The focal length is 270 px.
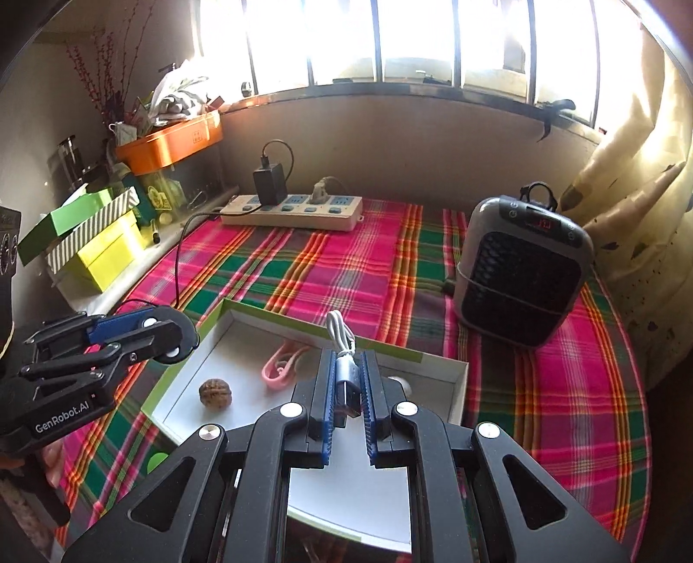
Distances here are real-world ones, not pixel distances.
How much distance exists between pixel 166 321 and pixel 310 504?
0.16m

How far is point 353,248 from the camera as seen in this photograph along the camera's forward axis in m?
0.36

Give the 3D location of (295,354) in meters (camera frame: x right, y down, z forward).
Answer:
(-0.042, 0.055, 0.223)

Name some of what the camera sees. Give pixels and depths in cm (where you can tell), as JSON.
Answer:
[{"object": "pink clip", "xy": [282, 366], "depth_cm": 22.3}, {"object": "white USB cable", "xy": [342, 342]}, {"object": "orange bin", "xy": [173, 139], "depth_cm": 37.4}, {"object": "grey heater", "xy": [522, 273], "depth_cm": 17.9}, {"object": "tray", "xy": [438, 362], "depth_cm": 19.5}]

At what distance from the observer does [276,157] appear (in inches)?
20.71

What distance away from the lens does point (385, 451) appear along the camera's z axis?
0.06m

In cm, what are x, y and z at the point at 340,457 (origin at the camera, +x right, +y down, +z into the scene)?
(-0.3, 12.5, 17.3)

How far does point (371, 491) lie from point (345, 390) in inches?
4.74

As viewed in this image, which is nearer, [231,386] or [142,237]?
[231,386]

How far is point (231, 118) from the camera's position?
48.5 cm

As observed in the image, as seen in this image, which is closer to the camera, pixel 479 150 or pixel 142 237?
pixel 479 150

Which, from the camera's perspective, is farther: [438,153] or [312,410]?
[438,153]

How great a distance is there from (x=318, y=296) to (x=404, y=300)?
0.10 metres

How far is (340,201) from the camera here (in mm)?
415

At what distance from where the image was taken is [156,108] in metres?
0.33

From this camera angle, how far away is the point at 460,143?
383 millimetres

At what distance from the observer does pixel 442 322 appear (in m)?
0.26

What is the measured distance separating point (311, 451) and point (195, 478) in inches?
1.27
